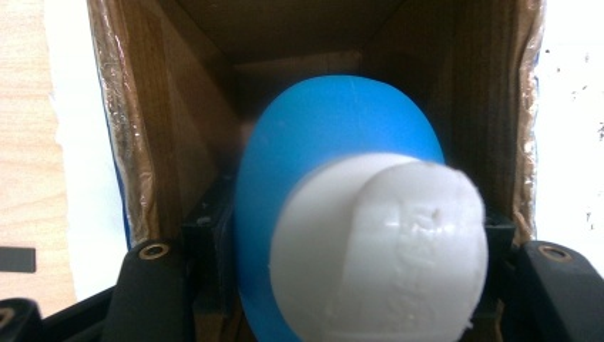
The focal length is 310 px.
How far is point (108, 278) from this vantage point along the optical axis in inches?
9.51

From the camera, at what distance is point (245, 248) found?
0.247 ft

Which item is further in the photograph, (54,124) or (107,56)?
(54,124)

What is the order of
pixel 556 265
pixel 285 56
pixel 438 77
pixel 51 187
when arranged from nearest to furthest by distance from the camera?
pixel 556 265 < pixel 438 77 < pixel 285 56 < pixel 51 187

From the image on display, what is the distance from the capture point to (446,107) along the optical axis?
0.091 metres

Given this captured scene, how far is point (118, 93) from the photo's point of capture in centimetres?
6.7

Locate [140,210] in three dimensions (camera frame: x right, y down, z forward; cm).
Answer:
(-3.7, 0.9, 7.0)

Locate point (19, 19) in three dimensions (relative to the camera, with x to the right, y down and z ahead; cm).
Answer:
(-20.4, -11.0, 22.3)

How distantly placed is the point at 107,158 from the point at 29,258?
107 mm

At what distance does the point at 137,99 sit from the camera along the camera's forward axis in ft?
0.236

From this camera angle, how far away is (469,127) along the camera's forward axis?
0.090 meters

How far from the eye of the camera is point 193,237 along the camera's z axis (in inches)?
2.71

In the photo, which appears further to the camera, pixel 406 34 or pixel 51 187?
pixel 51 187

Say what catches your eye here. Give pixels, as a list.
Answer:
- white cap (342, 214)

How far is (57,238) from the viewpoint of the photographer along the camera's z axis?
0.240 meters

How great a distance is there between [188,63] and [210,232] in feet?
0.241

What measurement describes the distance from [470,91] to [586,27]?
0.765 feet

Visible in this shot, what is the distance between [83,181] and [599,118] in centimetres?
39.9
